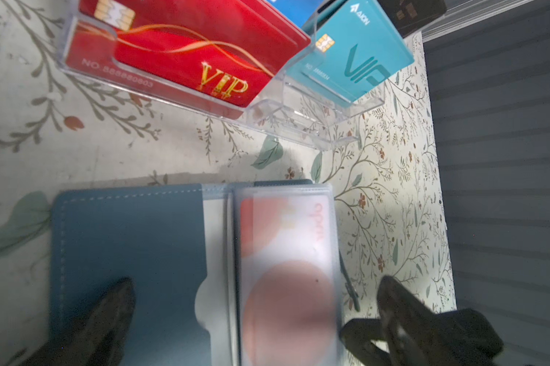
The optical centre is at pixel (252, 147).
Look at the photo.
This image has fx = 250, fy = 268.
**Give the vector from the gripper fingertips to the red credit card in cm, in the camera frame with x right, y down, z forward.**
[-2.1, -9.5, 0.6]

